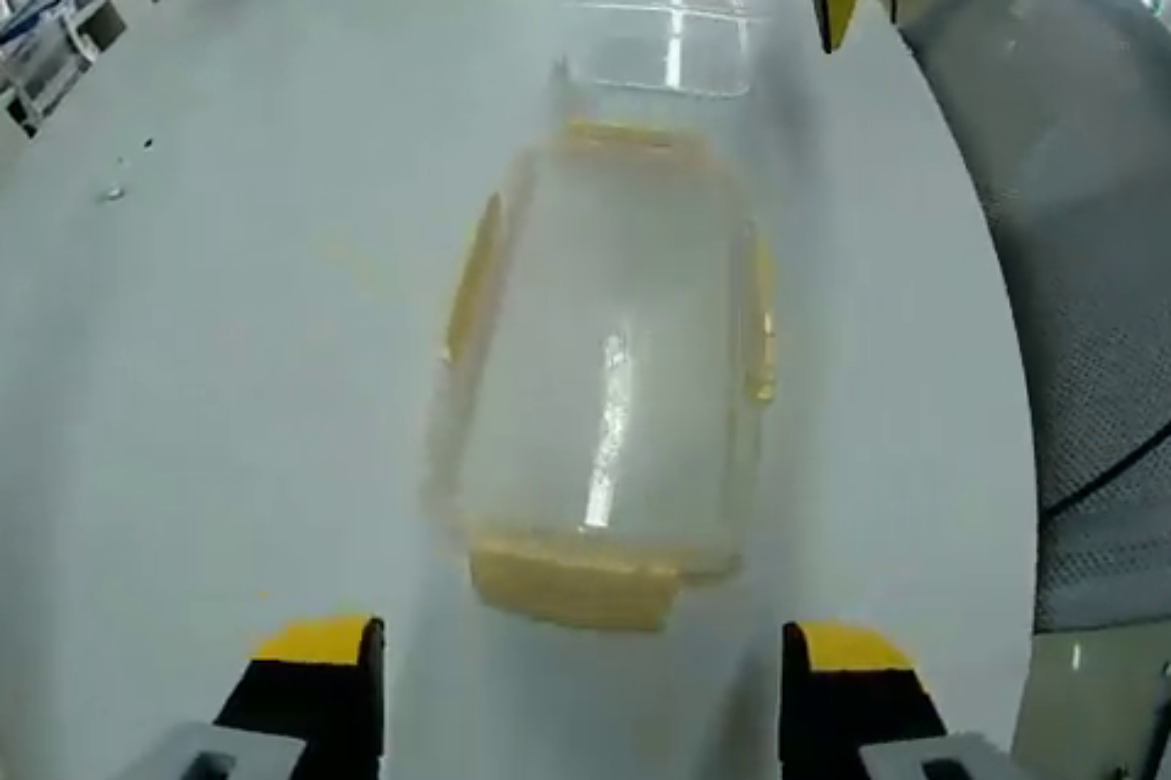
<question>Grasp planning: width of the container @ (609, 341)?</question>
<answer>11.9 cm.</answer>
